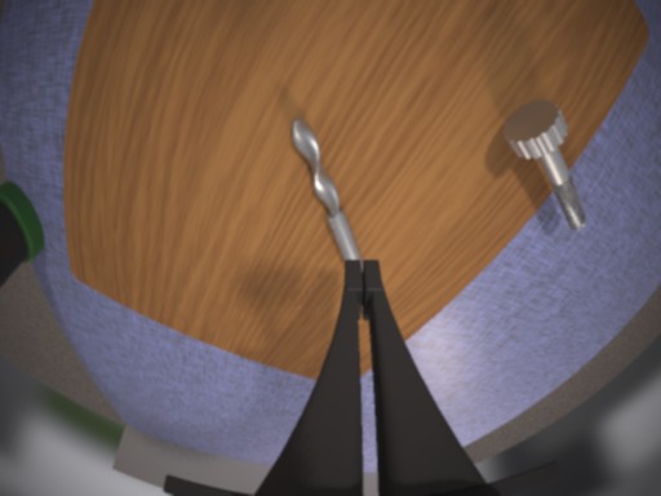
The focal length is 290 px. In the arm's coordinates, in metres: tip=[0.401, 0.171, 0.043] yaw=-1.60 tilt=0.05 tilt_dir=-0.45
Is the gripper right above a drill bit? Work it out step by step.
Drill bit: at (325, 190)
Going straight down, the gripper lands at: (352, 207)
Error right in the image: about -0.016 m
Error up in the image: about 0.016 m
Image right, in the arm's axes = (cos(yaw), sin(yaw)) = (cos(-1.60), sin(-1.60)) = (-0.029, -1.000)
Image up, in the arm's axes = (-sin(yaw), cos(yaw)) = (1.000, -0.029)
Move = error right * image right + error up * image up = -0.016 * (-0.029, -1.000) + 0.016 * (1.000, -0.029) = (0.016, 0.016) m
New position = tip + move = (0.401, 0.171) + (0.016, 0.016) = (0.417, 0.187) m
Distance to move = sqrt(0.016^2 + 0.016^2) = 0.023 m
Lined up (within 0.02 m)? 0.023 >= 0.02, so no
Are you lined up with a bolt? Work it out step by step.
Bolt: at (538, 138)
Going straight down, the gripper lands at: (352, 207)
Error right in the image: about 0.092 m
Error up in the image: about 0.063 m
Image right, in the arm's axes = (cos(yaw), sin(yaw)) = (cos(-1.60), sin(-1.60)) = (-0.029, -1.000)
Image up, in the arm's axes = (-sin(yaw), cos(yaw)) = (1.000, -0.029)
Move = error right * image right + error up * image up = 0.092 * (-0.029, -1.000) + 0.063 * (1.000, -0.029) = (0.060, -0.094) m
New position = tip + move = (0.401, 0.171) + (0.060, -0.094) = (0.461, 0.077) m
Distance to move = sqrt(0.060^2 + (-0.094)^2) = 0.112 m
Lined up (within 0.02 m)? 0.112 >= 0.02, so no
